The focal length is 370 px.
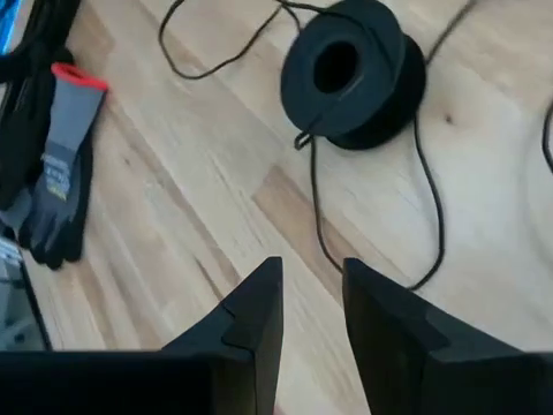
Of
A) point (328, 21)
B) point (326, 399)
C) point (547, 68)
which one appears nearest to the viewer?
point (547, 68)

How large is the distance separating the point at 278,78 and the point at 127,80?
0.611 feet

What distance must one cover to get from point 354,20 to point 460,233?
0.11 metres

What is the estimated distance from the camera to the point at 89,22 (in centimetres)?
40.7

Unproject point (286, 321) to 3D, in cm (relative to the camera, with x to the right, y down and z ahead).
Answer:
(0.6, 6.9, 22.7)

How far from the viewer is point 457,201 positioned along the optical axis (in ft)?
0.56

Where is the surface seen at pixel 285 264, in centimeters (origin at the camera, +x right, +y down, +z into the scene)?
(0.5, 3.5, 23.0)

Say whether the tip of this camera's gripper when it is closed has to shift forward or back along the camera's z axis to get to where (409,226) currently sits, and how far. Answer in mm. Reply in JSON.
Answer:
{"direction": "forward", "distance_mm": 76}

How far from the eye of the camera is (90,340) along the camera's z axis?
369mm

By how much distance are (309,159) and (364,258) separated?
67 millimetres

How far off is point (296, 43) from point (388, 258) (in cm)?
12.2

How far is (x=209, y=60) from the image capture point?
28.5 cm

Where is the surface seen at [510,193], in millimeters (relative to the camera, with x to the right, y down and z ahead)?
(101, -6, 158)

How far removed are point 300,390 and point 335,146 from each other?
14.4 cm

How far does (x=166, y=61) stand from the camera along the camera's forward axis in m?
0.32

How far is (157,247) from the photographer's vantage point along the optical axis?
31.1cm

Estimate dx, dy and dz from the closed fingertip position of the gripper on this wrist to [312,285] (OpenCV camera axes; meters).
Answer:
(0.010, 0.027, 0.109)

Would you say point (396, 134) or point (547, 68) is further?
point (396, 134)

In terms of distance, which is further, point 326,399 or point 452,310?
point 326,399

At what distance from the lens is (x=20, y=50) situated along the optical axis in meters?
0.43

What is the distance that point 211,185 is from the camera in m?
0.27

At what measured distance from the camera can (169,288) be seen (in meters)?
0.30

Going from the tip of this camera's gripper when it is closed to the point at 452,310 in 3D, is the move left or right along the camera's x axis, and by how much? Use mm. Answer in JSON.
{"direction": "right", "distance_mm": 69}

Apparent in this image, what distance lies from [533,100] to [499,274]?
0.07m

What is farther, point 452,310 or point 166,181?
point 166,181

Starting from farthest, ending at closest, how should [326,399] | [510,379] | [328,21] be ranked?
1. [326,399]
2. [328,21]
3. [510,379]

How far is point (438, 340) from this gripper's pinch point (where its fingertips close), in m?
0.05
